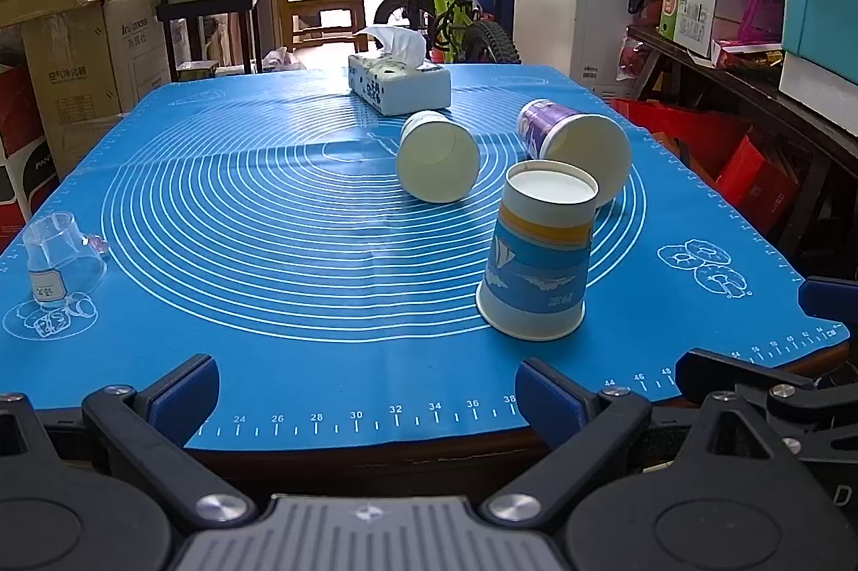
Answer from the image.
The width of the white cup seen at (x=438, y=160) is 65 mm.
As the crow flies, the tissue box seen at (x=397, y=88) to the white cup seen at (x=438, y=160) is 204 mm.
